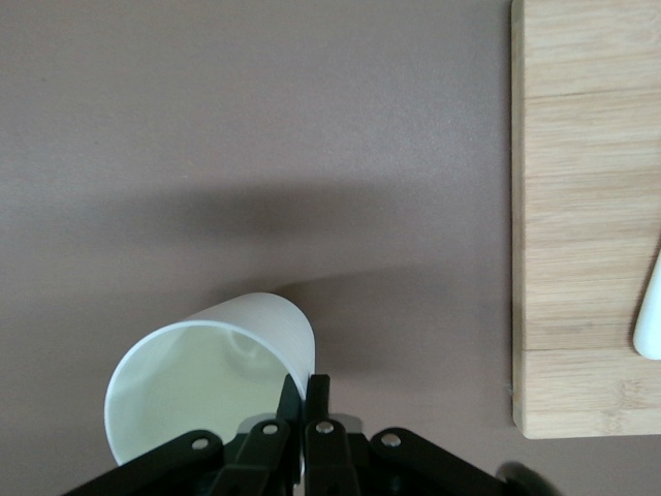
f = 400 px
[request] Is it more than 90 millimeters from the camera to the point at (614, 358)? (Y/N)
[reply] Y
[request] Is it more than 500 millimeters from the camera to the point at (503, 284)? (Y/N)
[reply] N
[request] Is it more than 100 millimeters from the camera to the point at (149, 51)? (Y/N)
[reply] Y
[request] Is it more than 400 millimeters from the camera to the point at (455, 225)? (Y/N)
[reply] N
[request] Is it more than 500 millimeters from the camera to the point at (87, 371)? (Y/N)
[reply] N
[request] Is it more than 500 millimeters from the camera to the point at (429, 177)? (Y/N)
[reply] N
